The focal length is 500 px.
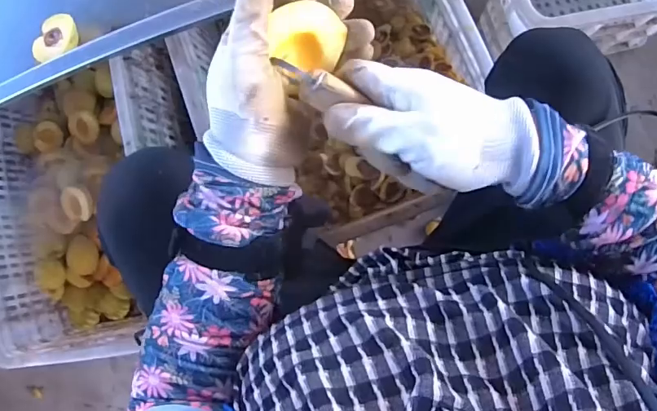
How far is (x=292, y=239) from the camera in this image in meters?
0.371

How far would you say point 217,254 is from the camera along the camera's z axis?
0.325 m

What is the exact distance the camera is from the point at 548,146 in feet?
0.886

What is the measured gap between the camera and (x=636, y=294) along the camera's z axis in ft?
0.921

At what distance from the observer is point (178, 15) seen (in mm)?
420

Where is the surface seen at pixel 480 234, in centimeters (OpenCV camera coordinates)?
(15.0, 2.9, 47.8)

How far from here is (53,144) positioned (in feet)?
2.640

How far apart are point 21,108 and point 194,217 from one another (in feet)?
2.463

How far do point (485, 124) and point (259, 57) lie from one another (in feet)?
0.445

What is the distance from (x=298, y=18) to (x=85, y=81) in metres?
0.666

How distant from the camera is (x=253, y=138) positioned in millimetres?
297

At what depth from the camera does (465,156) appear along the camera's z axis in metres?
0.270

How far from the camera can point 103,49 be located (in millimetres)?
436

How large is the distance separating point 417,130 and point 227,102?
0.368 ft

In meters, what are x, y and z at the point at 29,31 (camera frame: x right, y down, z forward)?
(-0.353, -0.205, 0.493)

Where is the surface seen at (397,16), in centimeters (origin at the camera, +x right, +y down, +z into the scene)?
(10.4, -28.0, 70.2)
